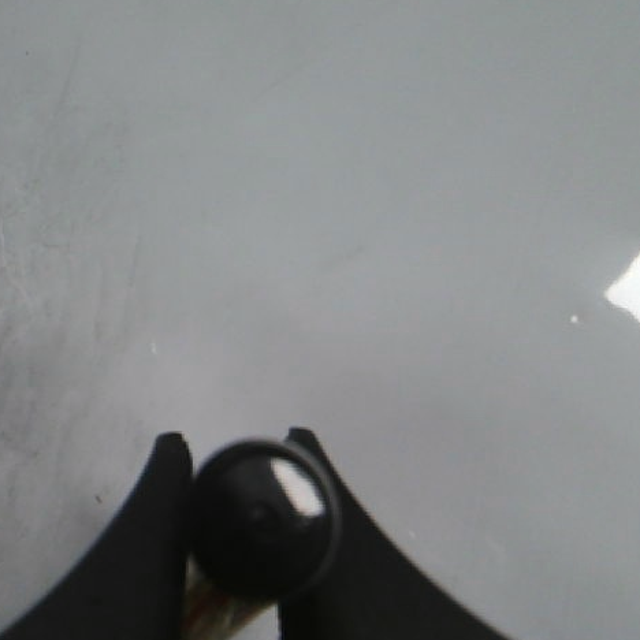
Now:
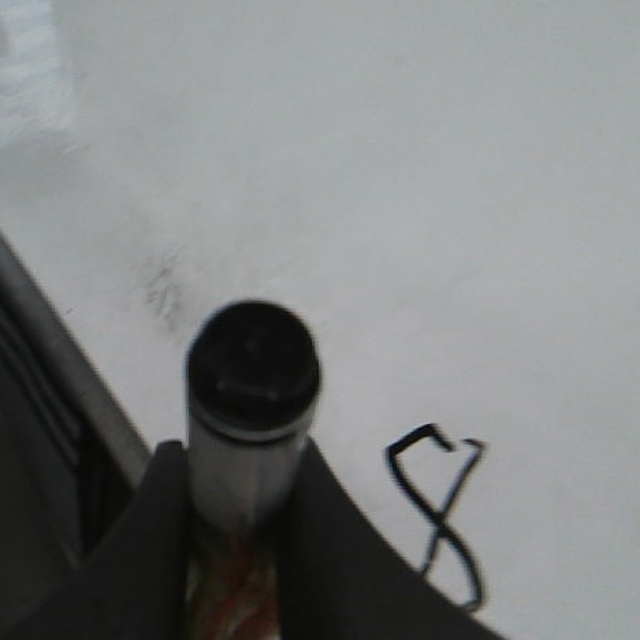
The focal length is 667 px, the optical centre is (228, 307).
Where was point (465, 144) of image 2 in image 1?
[358, 79]
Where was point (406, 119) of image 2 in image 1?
[282, 36]
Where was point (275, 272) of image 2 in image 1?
[81, 230]
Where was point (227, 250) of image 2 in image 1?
[14, 191]
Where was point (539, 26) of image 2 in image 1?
out of view
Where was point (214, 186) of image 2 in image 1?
[4, 97]
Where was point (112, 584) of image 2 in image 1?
on the gripper
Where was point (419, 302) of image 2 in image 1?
[279, 291]
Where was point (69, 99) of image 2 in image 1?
out of view
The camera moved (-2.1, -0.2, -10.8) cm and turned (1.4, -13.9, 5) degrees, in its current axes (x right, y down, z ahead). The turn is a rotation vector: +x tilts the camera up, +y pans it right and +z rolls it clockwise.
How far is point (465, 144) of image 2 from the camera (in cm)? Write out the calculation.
In image 1: (358, 79)
Lens distortion: small
Without the rotation = (358, 79) rotated by (-1.4, 13.9, -5) degrees = (514, 62)
Shift in y = 62 − 144 = -82 px
Pixels from centre = 62 − 307 = -245 px
Depth = (focal length × move down − pixels from centre × move ahead) / shift = (667 × (-0.2) − (-245) × (-10.8)) / (-82) = (-133.4 − 2646) / (-82) = -2779.4 / (-82) = 33.9 cm
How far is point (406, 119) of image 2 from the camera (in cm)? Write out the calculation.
In image 1: (282, 36)
Lens distortion: small
Without the rotation = (282, 36) rotated by (-1.4, 13.9, -5) degrees = (425, 32)
Shift in y = 32 − 119 = -87 px
Pixels from centre = 32 − 307 = -275 px
Depth = (focal length × move down − pixels from centre × move ahead) / shift = (667 × (-0.2) − (-275) × (-10.8)) / (-87) = (-133.4 − 2970) / (-87) = -3103.4 / (-87) = 35.7 cm
